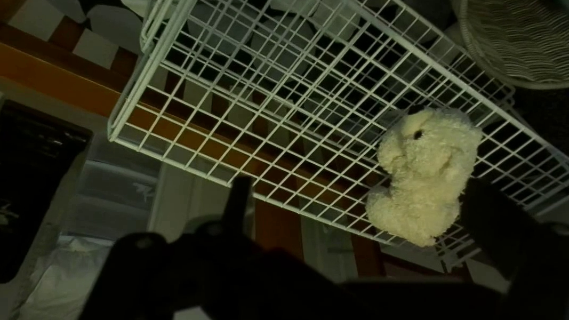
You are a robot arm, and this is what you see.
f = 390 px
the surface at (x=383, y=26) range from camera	341 millimetres
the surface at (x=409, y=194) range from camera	407 millimetres
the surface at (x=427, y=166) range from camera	364 millimetres
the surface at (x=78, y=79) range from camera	597 millimetres
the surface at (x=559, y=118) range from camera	758 millimetres
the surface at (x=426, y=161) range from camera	362 millimetres
